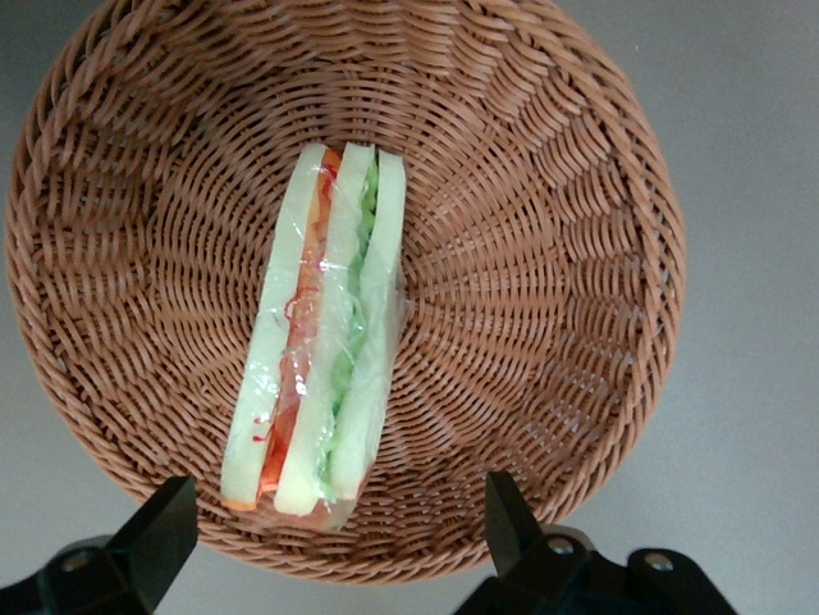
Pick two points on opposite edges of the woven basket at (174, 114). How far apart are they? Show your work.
True size: about 29.1 cm
Opposite edges: (13, 291), (682, 291)
Apparent size = 682 - 13 = 669 px
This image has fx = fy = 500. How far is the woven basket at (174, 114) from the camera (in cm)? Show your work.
Distance from the camera = focal length * true size / apparent size = 500 * 29.1 / 669 = 21.7 cm
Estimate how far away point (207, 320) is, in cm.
26.4
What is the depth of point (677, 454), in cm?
29.3
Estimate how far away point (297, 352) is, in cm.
17.1
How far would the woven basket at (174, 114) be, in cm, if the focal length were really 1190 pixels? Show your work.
Distance from the camera = focal length * true size / apparent size = 1190 * 29.1 / 669 = 51.8 cm
